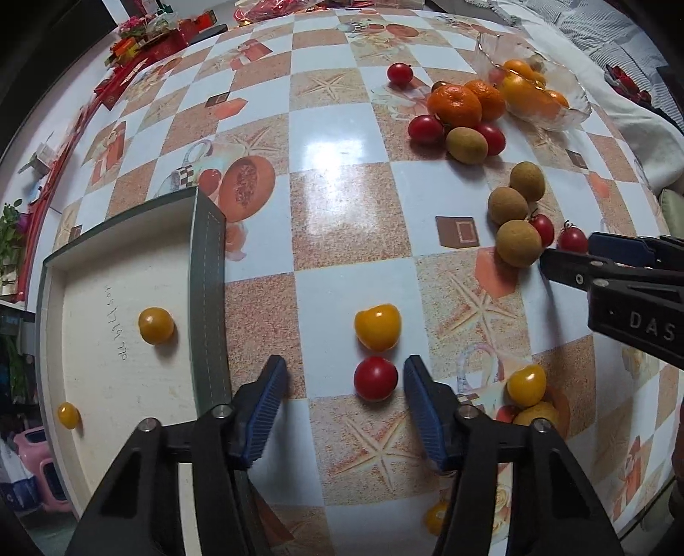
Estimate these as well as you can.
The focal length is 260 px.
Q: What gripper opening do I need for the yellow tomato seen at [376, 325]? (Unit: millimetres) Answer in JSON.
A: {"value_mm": 20}
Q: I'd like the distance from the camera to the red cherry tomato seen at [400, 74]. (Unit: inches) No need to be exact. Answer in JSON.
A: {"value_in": 6}
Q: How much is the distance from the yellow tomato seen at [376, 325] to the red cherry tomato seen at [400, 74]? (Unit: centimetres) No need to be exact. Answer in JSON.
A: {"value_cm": 20}
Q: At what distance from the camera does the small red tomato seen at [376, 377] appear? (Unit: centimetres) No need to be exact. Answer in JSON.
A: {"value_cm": 11}
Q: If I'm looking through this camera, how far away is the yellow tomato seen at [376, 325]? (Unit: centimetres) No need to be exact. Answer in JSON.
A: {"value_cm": 11}
